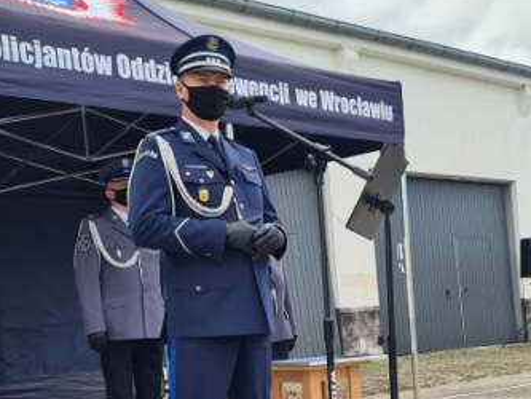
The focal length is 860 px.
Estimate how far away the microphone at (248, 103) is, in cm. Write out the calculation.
Edges: (228, 101), (267, 101)
Actual size parallel to the image plane ~ 13.5 cm
Apparent size = 267 - 228 = 39 px
Distance from the camera = focal length * actual size / apparent size = 860 * 13.5 / 39 = 297.7 cm
